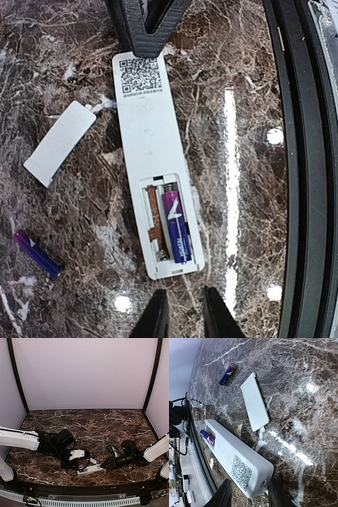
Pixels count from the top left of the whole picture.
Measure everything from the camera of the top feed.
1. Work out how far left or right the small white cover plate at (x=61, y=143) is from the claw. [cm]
8.7 cm to the left
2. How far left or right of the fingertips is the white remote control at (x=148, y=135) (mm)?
22 mm to the left
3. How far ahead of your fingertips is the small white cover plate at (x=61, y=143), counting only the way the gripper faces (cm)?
8.5 cm
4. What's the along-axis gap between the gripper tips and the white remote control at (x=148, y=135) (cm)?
7.6 cm
